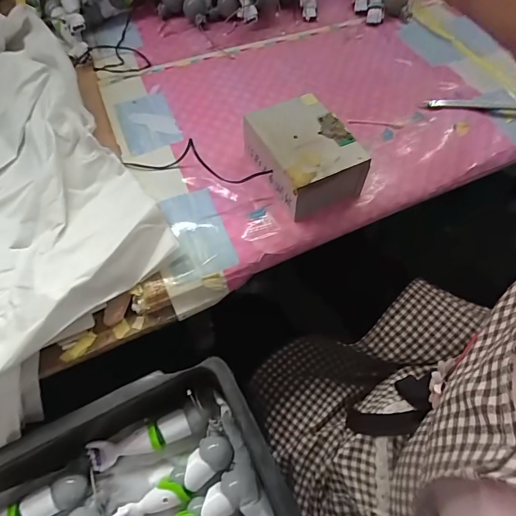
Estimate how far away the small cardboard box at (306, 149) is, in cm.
44.1
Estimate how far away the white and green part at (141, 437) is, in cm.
42.4
